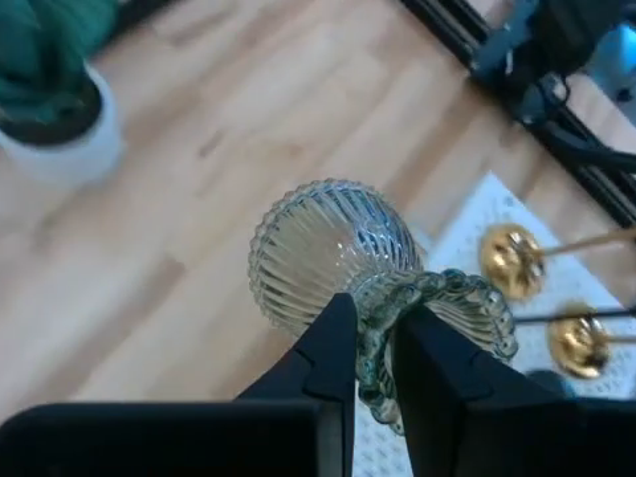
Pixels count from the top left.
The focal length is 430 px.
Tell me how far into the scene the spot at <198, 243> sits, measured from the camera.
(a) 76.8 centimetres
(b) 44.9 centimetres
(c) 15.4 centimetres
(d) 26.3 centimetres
(b)
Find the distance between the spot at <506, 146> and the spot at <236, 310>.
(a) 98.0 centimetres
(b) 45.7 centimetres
(b)
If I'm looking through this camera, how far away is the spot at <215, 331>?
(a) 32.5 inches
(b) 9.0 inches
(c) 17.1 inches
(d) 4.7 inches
(c)
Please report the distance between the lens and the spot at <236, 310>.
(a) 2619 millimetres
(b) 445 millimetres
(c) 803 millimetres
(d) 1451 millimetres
(b)
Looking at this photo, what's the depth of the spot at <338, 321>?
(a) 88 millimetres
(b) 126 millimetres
(a)
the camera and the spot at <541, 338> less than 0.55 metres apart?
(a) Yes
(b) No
(a)
